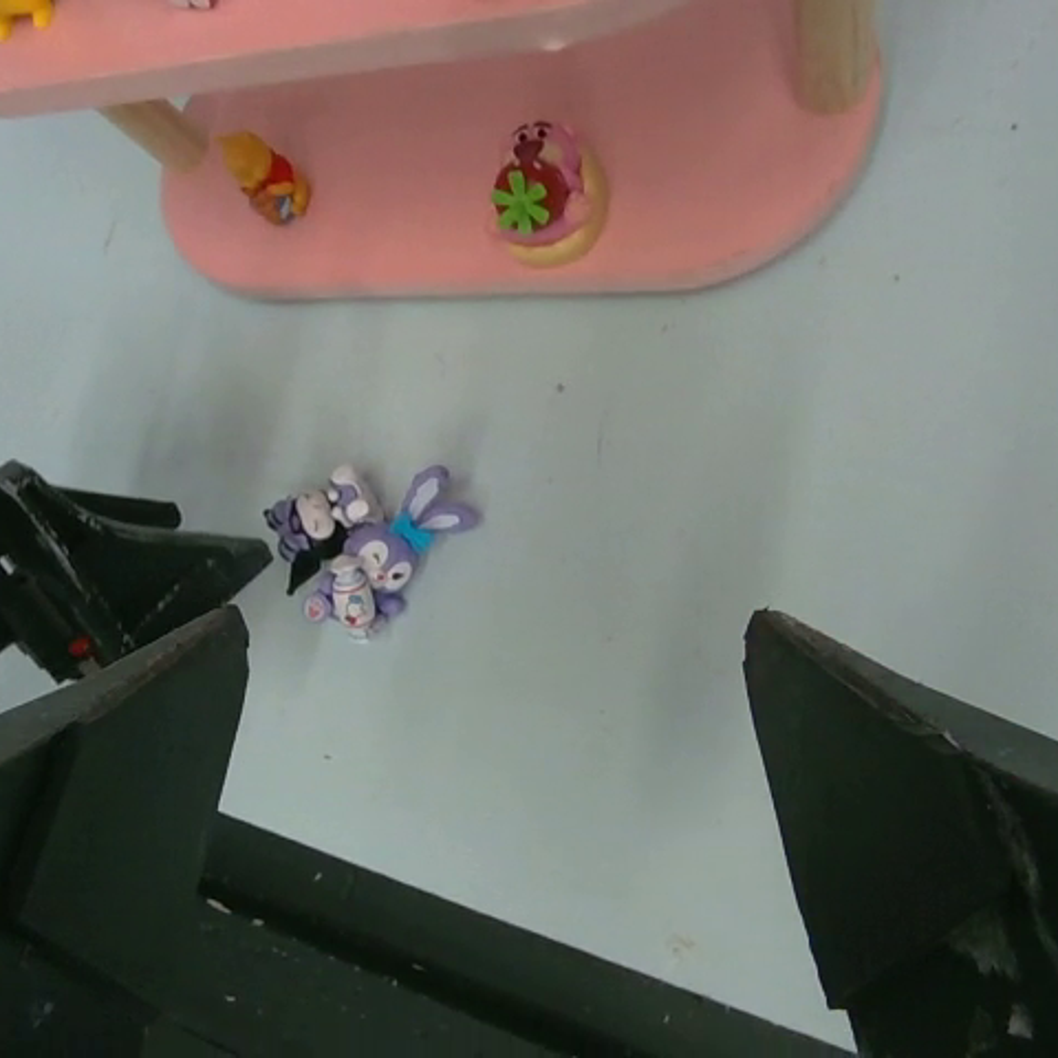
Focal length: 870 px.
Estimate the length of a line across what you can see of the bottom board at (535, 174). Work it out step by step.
Physical size ≈ 37.1 cm
Endpoints: (177, 245), (878, 108)
Apparent size = √((878 − 177)² + (245 − 108)²) = 714 px
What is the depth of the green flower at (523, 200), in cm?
36.9
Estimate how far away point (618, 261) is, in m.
0.40
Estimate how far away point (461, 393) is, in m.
0.44
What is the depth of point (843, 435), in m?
0.37
